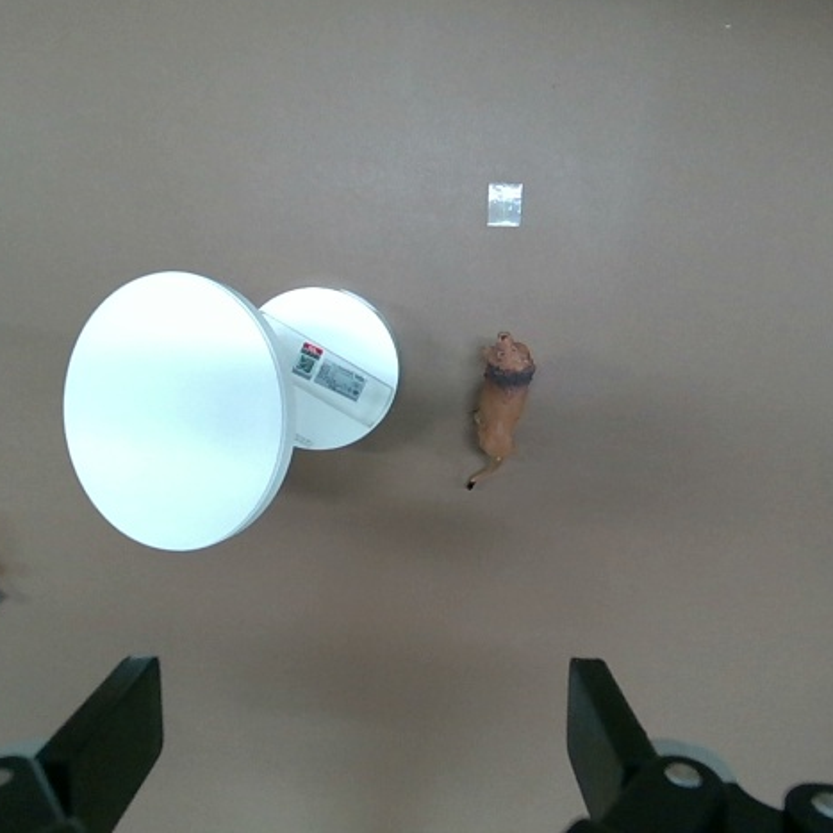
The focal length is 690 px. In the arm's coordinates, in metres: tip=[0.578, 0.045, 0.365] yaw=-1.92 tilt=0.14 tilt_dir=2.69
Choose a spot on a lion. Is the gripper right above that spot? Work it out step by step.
Lion: at (500, 407)
Going straight down, the gripper lands at: (403, 382)
Offset right in the image ≈ 0.067 m
Offset up in the image ≈ -0.008 m
Image right, in the arm's axes = (cos(yaw), sin(yaw)) = (cos(-1.92), sin(-1.92)) = (-0.342, -0.940)
Image up, in the arm's axes = (-sin(yaw), cos(yaw)) = (0.940, -0.342)
Move = offset right · image right + offset up · image up = 0.067 · (-0.342, -0.940) + (-0.008) · (0.940, -0.342) = (-0.030, -0.060) m
Goal = tip + move = (0.578, 0.045) + (-0.030, -0.060) = (0.548, -0.015) m
Distance to move = √((-0.030)² + (-0.060)²) = 0.067 m
Lined up (within 0.02 m)? 0.067 ≥ 0.02, so no
